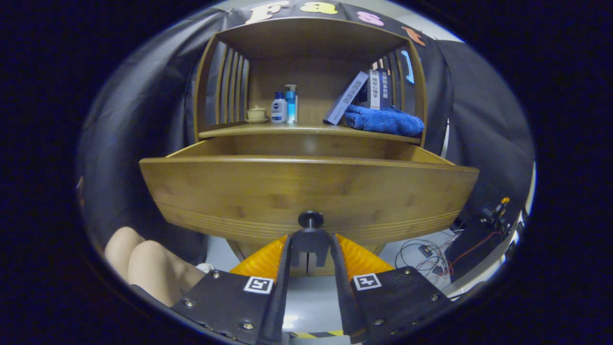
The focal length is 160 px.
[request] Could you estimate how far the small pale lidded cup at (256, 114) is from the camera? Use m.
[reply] 0.516
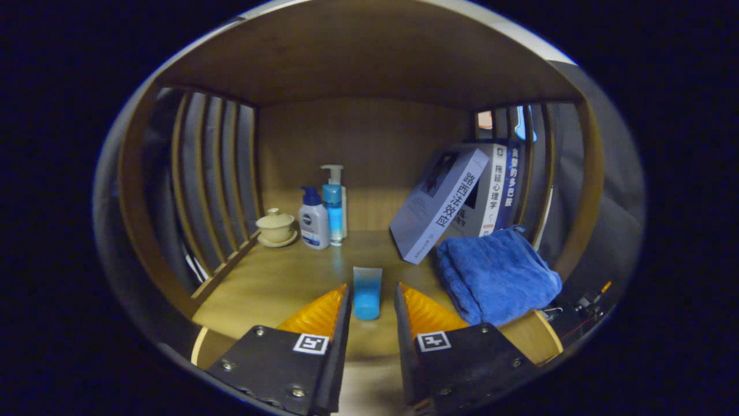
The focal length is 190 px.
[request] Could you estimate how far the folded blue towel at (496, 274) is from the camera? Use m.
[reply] 0.190
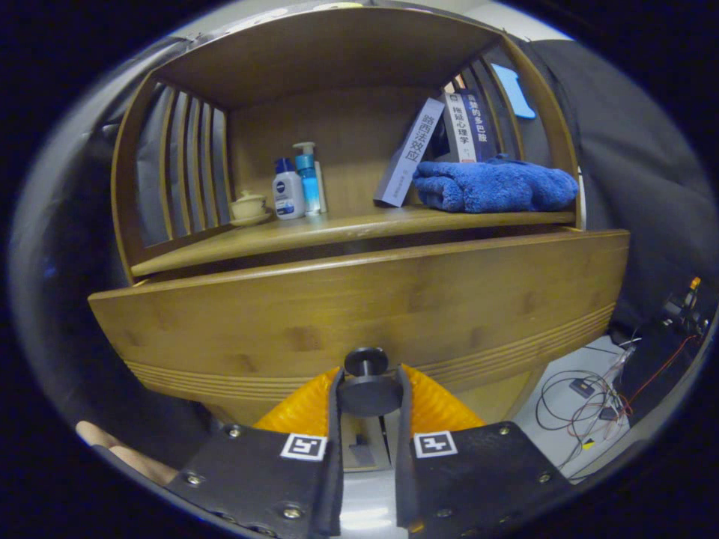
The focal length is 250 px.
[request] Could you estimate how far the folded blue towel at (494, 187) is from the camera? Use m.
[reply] 0.200
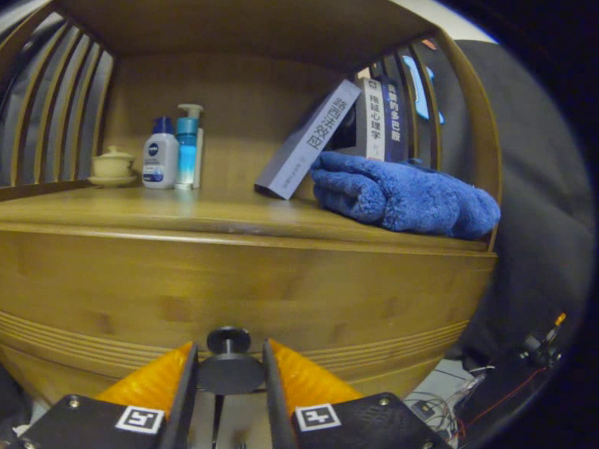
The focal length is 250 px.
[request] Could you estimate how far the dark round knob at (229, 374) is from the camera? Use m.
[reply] 0.106
